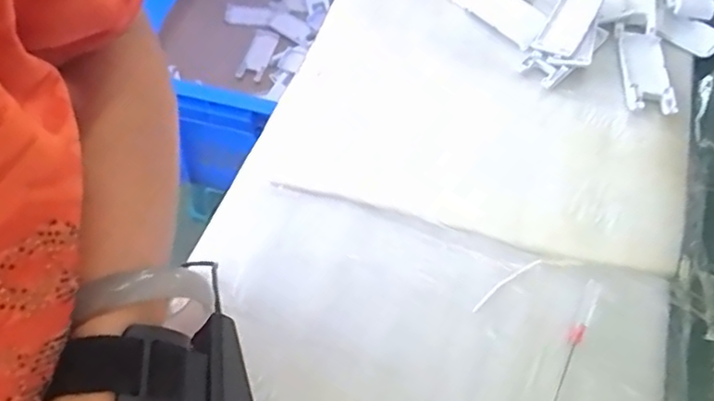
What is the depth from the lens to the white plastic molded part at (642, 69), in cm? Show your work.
Opposite edges: (621, 23), (635, 110)
Real span parallel to the image plane: about 8.5 cm
Span in the image = sqrt((635 - 621)^2 + (110 - 23)^2) = 88 px
Focal length: about 610 px
Distance = focal length * real span / span in the image = 610 * 8.5 / 88 = 58.9 cm
